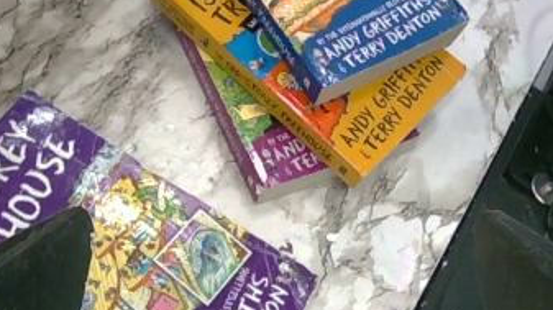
A tool is carried from the purple book located at <194, 304> straight over to the blue book located at <350, 4>. Does it head left or right in the picture?
Answer:
right
Looking from the camera, should the label 'the purple book located at <194, 304> is on the left of the blue book located at <350, 4>' be rejected?
Answer:
no
If the photo is trimmed a little at a time from the top, which of the purple book located at <194, 304> or the orange-yellow book located at <358, 127> gets cut off first?
Answer:
the orange-yellow book
